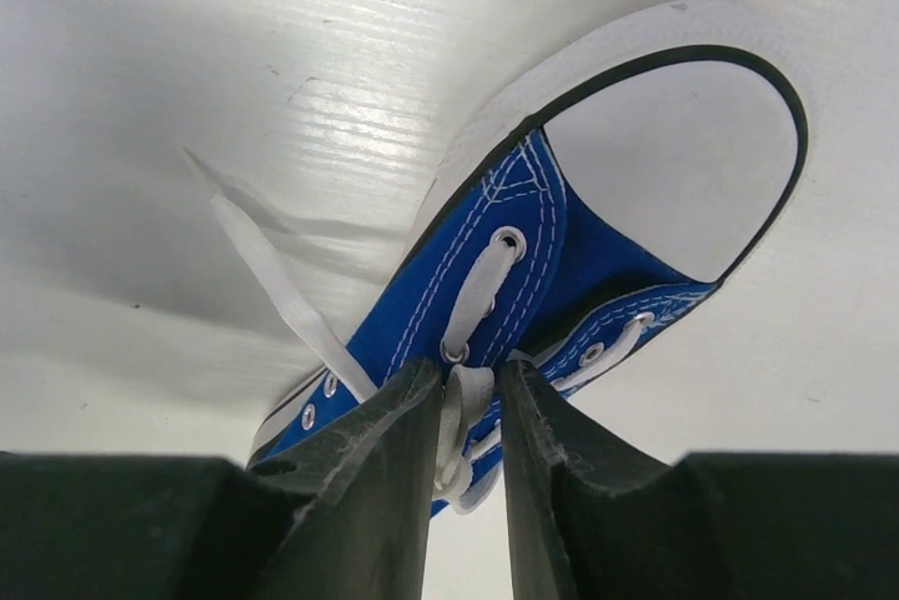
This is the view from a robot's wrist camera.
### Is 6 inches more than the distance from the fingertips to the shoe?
yes

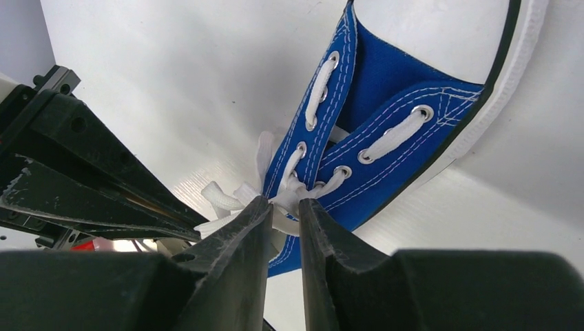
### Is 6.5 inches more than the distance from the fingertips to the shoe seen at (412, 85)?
yes

